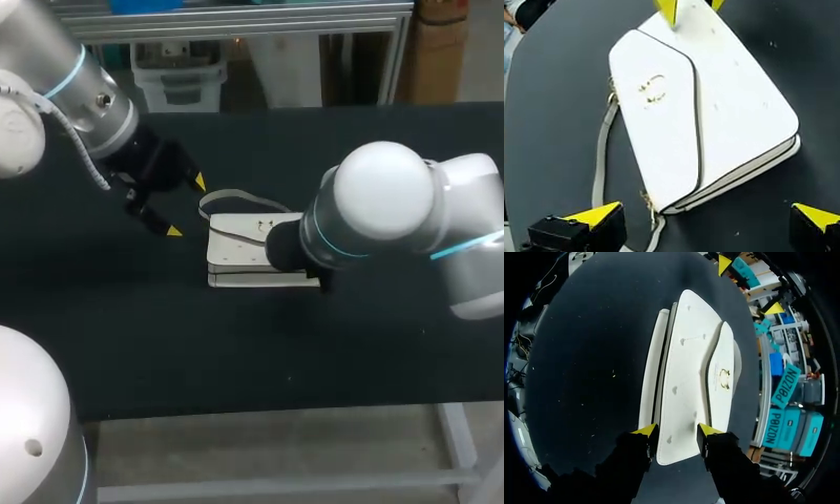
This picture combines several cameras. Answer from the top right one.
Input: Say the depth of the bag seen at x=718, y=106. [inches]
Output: 7.1in.
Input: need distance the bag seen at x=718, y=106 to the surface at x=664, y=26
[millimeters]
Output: 120mm.
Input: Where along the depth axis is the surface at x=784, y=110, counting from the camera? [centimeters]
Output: 15.4cm.
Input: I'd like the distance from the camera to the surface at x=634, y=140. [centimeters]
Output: 21.4cm.
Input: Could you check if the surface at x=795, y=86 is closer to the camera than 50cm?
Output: Yes.
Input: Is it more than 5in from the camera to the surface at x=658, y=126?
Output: Yes.
